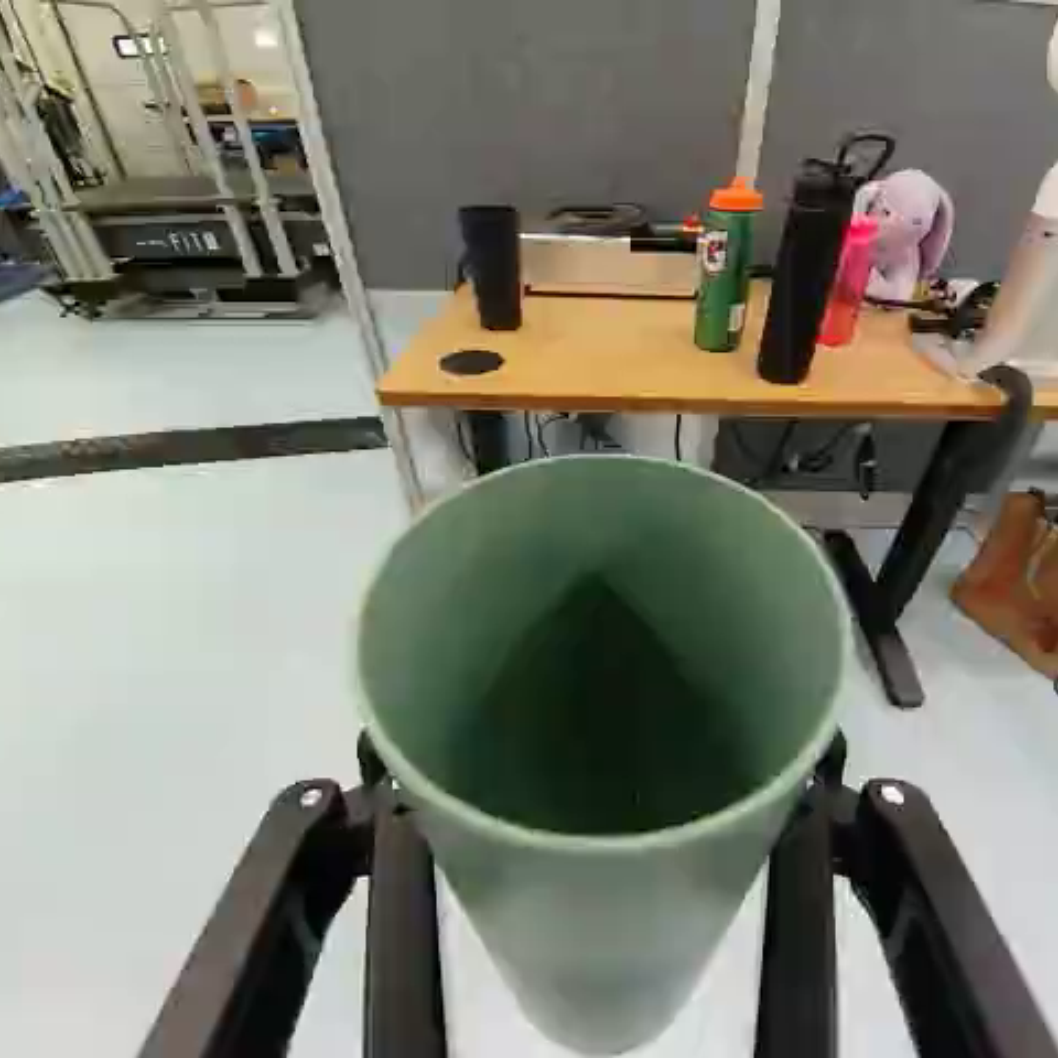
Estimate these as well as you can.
The real-world width of the black tumbler at (490, 225) is close to 8.1 centimeters.
Comparing how far the green bottle at (726, 241) and the green cup at (609, 638) are from the camera, the farther is the green bottle.
